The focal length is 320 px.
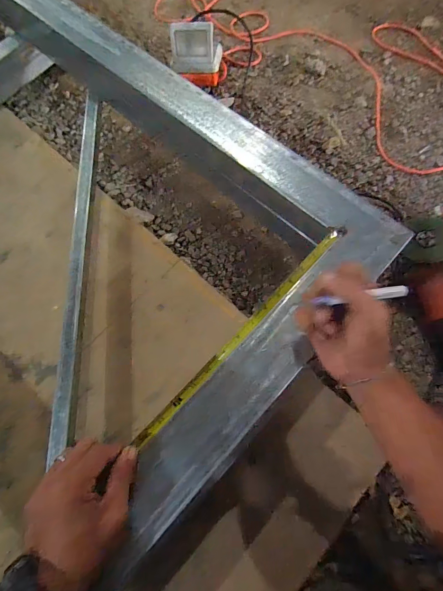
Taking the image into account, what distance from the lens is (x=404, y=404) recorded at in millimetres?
307

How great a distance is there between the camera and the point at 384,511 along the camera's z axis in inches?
19.77

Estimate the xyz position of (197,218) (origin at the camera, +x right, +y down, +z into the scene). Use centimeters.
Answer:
(-5.3, -16.8, 69.5)

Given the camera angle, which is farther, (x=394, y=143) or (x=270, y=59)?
(x=270, y=59)

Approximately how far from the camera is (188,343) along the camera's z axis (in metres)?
0.569

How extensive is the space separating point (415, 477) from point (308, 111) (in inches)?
31.92

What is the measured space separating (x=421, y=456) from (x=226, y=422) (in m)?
0.192

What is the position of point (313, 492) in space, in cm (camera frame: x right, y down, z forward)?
(14.1, 30.3, 48.8)

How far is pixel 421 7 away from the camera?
3.075ft

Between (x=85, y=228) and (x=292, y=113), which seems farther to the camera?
(x=292, y=113)

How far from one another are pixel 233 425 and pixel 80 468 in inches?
6.22

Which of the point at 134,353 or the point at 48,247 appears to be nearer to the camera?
the point at 134,353

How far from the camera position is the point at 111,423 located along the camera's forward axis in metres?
0.522

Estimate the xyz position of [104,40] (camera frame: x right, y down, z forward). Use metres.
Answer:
(-0.219, -0.477, 0.596)

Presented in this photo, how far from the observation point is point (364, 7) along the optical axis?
0.926 meters

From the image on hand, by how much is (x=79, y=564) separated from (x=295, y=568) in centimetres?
34.0

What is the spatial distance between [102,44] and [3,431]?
0.710m

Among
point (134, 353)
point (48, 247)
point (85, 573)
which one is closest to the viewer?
point (85, 573)

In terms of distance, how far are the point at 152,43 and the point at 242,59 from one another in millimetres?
266

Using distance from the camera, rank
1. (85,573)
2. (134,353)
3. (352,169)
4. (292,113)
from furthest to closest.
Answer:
1. (292,113)
2. (352,169)
3. (134,353)
4. (85,573)

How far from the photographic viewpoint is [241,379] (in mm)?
373

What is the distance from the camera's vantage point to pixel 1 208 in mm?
677

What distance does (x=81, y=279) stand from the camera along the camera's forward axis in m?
0.539
